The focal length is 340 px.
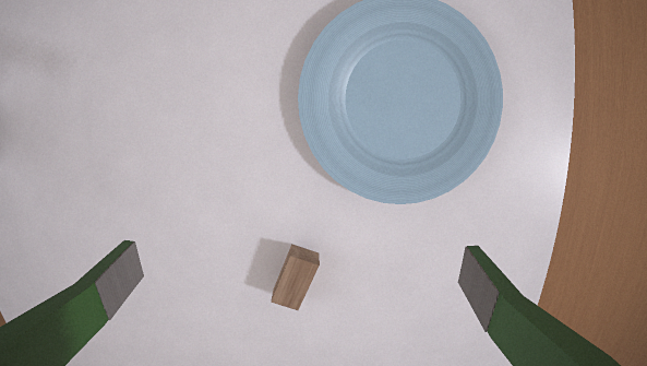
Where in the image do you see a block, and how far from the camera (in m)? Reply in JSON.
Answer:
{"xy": [296, 276], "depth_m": 0.349}

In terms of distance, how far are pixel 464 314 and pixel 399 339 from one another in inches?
3.57

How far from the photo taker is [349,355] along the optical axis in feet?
1.380

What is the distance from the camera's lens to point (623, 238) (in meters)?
1.325

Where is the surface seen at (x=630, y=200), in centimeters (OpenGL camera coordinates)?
(156.8, -12.7, -125.7)

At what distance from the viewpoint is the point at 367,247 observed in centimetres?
36.9

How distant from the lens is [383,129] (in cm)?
32.6

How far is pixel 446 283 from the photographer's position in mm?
387

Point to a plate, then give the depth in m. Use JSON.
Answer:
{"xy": [400, 98], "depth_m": 0.317}

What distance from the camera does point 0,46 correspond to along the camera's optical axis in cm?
28.5

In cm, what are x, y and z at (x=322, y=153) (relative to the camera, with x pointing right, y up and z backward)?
(-0.1, 2.8, -32.2)

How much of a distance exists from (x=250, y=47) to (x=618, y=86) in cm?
162.0

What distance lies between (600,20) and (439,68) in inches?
54.87

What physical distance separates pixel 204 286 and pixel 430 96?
1.089 ft

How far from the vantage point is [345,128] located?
1.058ft

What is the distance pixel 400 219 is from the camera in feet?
1.178
